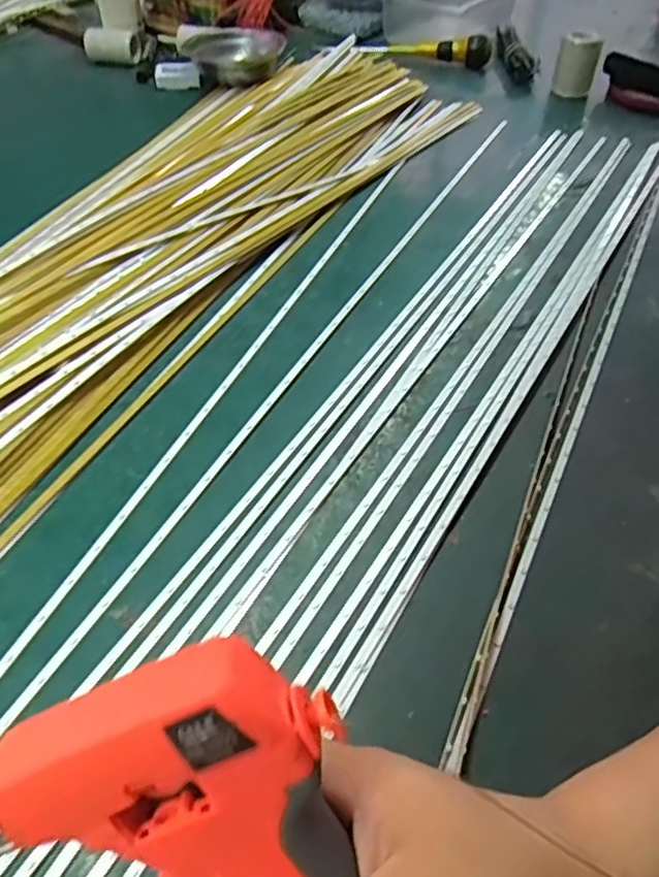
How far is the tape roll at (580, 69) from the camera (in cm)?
79.3
